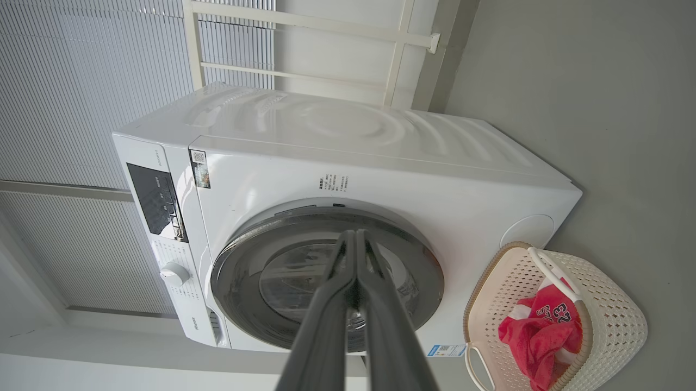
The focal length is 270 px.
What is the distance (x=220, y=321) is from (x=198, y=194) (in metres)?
0.39

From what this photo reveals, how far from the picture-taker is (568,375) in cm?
35.2

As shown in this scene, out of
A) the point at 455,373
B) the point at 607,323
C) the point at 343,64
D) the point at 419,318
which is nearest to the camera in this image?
the point at 607,323

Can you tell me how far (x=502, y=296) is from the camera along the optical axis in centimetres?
57.5

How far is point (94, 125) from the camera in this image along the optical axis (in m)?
1.32

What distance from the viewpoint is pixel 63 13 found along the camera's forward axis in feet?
3.51

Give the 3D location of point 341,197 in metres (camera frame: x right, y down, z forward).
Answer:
(-0.011, -0.034, 0.466)

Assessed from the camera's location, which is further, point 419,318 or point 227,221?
point 419,318

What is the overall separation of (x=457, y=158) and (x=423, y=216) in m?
0.14

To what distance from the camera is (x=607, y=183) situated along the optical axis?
0.46m

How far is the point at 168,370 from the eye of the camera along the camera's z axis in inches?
61.41

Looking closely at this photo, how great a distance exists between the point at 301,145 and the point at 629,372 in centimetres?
63.8

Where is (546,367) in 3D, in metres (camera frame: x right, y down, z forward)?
(0.310, 0.234, 0.401)

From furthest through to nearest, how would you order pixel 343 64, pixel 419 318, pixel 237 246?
pixel 343 64 → pixel 419 318 → pixel 237 246

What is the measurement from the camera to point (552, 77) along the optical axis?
0.61 m

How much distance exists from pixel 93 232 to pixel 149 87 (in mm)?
1014

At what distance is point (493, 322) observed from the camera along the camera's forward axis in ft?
1.98

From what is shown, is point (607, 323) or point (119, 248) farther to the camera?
point (119, 248)

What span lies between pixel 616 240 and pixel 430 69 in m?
1.00

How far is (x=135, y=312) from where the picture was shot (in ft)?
6.25

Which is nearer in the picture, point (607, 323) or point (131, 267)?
point (607, 323)

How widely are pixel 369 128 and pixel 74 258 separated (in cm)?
217.7

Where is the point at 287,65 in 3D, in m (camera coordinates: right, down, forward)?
(-0.274, -0.699, 1.216)
